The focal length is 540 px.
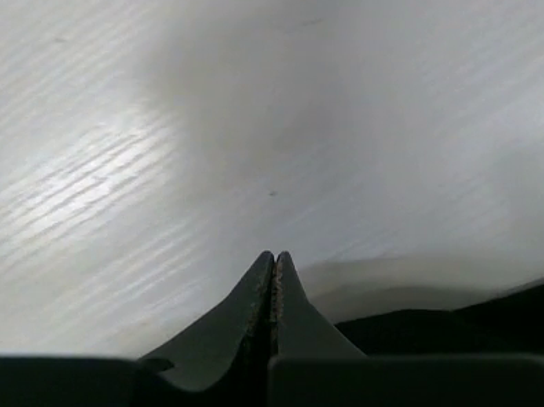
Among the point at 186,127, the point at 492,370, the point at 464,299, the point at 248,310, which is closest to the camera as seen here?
the point at 492,370

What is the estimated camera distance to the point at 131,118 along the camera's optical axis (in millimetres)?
174

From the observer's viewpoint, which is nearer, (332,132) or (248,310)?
(248,310)

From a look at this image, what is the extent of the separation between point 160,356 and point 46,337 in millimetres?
132

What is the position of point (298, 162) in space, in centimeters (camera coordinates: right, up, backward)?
(0.9, 1.4, -18.3)

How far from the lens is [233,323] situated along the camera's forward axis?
95 mm

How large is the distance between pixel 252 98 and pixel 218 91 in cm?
1.1

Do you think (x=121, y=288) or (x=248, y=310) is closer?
(x=248, y=310)

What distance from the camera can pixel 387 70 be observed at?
176 millimetres

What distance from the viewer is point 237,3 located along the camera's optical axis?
6.56 inches

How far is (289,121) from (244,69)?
0.88 inches

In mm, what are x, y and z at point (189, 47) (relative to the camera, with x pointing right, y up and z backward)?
(-26, 49, -169)

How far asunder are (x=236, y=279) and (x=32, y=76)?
93mm

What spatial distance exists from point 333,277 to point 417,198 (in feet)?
0.135

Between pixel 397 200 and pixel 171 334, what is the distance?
9.4 centimetres

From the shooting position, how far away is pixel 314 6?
16.9 cm

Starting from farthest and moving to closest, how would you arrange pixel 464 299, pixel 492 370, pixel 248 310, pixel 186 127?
pixel 464 299 > pixel 186 127 > pixel 248 310 > pixel 492 370

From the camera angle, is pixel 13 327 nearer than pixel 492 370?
No

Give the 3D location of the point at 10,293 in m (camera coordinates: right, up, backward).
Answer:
(-0.089, -0.031, -0.188)

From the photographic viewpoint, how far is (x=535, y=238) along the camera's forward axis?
0.650 ft

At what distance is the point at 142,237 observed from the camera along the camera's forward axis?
18.6 cm

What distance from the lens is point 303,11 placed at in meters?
0.169

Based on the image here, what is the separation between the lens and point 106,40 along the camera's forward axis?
0.167 meters
